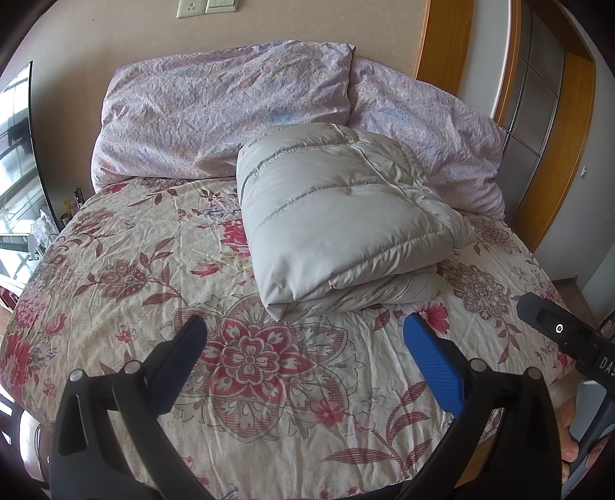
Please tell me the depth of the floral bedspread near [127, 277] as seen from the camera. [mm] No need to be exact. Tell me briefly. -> Looks like 243 millimeters.
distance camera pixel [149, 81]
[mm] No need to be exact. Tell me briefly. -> Approximately 354 millimeters.
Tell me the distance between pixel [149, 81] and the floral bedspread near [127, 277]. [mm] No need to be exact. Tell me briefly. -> Best guess: 472 millimeters.
